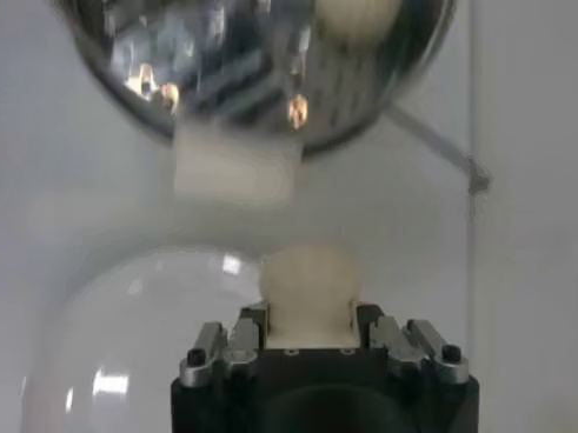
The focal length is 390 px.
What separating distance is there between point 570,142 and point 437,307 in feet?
1.024

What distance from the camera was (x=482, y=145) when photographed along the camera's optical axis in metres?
0.517

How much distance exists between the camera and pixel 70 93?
437 mm

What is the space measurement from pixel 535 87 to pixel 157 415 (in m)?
0.642

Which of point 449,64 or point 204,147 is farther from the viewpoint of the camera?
point 449,64

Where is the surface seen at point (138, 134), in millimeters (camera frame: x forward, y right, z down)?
(444, -172, -93)

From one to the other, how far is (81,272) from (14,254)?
0.069 meters

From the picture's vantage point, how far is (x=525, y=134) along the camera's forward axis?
1.745ft

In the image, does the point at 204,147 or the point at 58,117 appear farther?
the point at 58,117

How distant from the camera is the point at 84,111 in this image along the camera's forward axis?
0.437 meters

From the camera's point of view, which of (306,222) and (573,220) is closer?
(306,222)

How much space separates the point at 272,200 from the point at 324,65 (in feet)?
0.468

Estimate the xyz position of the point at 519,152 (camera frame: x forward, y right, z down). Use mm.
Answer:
(526, 316, -88)

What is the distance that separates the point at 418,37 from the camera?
29.3 cm

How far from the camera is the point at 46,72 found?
1.431 ft

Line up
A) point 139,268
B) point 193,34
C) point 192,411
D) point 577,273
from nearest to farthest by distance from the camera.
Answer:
1. point 192,411
2. point 193,34
3. point 139,268
4. point 577,273

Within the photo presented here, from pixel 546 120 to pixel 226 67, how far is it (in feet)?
1.541

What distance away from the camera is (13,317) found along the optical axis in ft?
1.301

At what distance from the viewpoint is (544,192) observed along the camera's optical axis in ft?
1.724

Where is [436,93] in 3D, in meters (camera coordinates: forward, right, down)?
(0.516, 0.196, -0.164)

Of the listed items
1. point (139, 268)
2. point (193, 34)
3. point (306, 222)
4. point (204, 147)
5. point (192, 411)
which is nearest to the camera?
point (192, 411)

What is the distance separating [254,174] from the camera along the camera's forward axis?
0.264 meters

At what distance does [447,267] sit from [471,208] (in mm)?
85
